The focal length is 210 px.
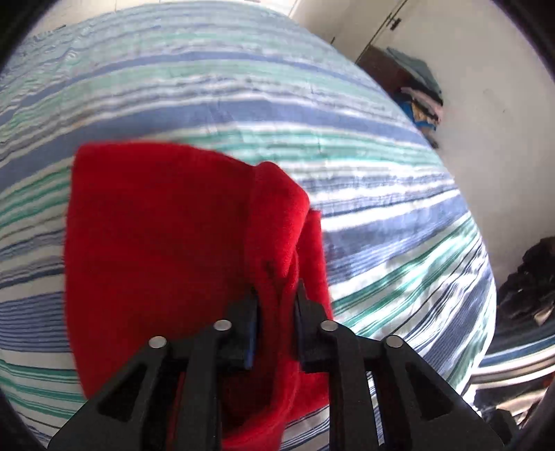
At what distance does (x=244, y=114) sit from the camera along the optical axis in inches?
9.60

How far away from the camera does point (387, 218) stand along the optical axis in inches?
10.20

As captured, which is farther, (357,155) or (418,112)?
(418,112)

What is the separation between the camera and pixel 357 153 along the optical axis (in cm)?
29.0

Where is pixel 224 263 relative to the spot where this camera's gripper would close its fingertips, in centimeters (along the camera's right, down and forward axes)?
(-3.4, -1.2, 1.0)

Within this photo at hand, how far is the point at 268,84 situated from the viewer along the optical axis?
0.294 metres

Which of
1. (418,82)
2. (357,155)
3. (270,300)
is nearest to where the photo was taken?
(270,300)

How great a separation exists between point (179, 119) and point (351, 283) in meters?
0.264

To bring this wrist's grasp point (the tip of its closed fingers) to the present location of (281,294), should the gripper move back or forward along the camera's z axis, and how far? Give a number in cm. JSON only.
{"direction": "back", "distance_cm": 2.8}

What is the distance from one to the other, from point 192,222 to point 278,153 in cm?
13.5

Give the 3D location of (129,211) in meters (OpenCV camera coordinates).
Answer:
(-0.108, -0.014, 0.132)

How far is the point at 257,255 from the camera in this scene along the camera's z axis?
11.8 cm

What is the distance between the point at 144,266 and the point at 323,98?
0.380m

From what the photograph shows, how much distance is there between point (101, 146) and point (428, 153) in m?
0.642

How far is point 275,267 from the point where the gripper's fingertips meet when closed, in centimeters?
2.5

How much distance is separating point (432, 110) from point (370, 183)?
1.598 metres

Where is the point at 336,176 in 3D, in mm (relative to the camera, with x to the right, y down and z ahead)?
(77, -67, 253)

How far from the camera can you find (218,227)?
0.149 metres

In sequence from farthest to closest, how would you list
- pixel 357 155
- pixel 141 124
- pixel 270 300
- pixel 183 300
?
pixel 357 155, pixel 141 124, pixel 183 300, pixel 270 300

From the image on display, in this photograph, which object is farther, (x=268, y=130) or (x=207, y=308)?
(x=268, y=130)

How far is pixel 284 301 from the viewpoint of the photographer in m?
0.099

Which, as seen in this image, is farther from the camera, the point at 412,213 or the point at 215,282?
the point at 412,213

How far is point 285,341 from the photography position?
0.092m

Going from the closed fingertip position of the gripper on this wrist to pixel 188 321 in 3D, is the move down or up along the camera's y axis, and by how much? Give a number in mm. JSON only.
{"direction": "down", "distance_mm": 22}

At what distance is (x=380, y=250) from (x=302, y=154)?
5.85 inches

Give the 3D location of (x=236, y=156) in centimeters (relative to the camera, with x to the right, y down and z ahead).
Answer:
(-4.1, -7.7, 21.3)

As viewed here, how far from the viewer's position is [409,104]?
1.212 metres
